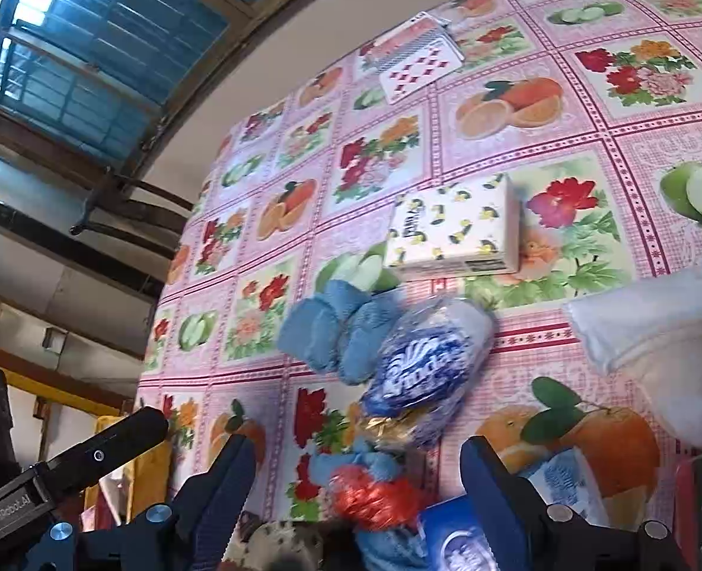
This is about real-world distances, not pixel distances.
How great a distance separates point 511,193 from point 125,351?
211.8 cm

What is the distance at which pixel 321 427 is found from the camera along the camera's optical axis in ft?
0.650

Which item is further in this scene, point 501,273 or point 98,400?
point 98,400

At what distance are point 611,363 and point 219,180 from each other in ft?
1.779

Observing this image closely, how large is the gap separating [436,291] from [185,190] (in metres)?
1.846

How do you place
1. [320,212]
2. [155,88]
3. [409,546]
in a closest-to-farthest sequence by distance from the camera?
[409,546]
[320,212]
[155,88]

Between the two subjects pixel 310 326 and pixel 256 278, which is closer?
pixel 310 326

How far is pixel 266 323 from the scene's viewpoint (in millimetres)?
279

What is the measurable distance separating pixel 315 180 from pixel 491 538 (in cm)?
32.0

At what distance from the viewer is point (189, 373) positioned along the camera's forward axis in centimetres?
34.0

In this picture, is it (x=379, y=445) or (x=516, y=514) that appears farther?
(x=379, y=445)

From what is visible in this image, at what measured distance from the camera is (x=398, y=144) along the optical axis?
0.906ft

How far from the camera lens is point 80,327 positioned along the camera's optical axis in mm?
1690

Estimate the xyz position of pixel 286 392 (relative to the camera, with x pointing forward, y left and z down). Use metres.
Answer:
(0.231, 0.043, 0.070)

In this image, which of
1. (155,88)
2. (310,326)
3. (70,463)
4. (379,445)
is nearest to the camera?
(70,463)

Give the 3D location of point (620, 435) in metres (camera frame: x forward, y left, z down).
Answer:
(0.103, -0.105, 0.053)

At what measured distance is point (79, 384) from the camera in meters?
1.522

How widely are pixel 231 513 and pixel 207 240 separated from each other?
1.376ft

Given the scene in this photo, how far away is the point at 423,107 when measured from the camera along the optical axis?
27.9 cm

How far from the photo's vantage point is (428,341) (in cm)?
15.1

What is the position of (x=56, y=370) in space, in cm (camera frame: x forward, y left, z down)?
(147.4, 162.5, 38.7)

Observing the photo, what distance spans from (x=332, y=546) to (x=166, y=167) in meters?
1.874

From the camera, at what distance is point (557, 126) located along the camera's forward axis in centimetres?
18.2
